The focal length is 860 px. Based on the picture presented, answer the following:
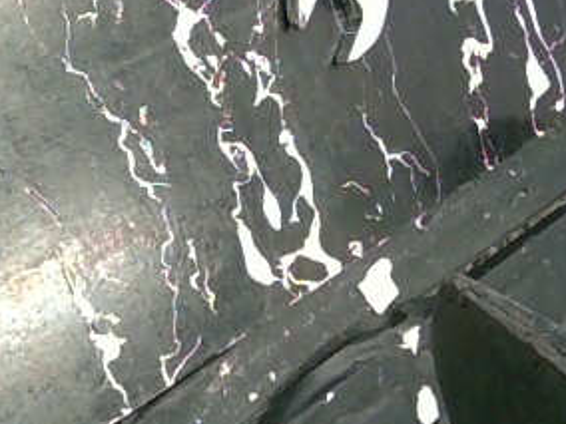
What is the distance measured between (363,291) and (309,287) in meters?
0.038

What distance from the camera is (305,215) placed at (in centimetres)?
32.4

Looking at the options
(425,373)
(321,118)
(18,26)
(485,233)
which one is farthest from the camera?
(485,233)

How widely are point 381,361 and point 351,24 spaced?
0.436 ft

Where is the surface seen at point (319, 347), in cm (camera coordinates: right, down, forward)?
(1.3, 5.3, 34.0)

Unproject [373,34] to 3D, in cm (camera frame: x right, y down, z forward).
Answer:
(3.4, -6.8, 33.6)

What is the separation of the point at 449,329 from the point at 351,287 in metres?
0.203

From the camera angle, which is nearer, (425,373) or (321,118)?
(321,118)

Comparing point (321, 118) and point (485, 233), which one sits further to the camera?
point (485, 233)

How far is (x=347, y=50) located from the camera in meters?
0.332

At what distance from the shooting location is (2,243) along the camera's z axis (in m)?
0.252

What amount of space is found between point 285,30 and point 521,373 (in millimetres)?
224

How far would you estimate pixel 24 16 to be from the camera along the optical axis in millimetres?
258

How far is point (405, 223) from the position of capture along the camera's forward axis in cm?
35.6

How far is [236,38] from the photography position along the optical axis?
1.006 ft

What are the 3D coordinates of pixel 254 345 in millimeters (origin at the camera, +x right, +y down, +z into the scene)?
(-11, 49, 317)

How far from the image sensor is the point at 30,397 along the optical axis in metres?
0.257

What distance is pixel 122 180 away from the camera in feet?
0.911

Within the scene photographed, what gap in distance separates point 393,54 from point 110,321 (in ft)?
0.530

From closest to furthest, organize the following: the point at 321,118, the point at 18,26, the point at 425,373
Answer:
the point at 18,26
the point at 321,118
the point at 425,373

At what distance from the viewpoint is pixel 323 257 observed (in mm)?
328

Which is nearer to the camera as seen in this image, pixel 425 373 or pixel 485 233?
pixel 425 373

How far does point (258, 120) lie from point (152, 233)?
60mm
